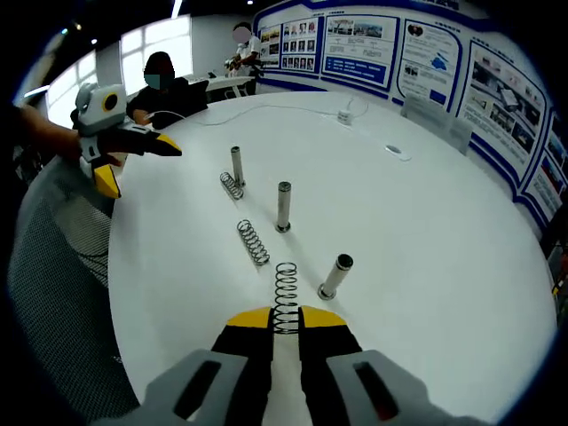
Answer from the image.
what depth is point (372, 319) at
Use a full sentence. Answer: The depth of point (372, 319) is 14.1 cm.
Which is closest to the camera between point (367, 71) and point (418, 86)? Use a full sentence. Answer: Of point (367, 71) and point (418, 86), the one in front from the camera's view is point (418, 86).
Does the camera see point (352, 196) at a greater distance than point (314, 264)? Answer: yep
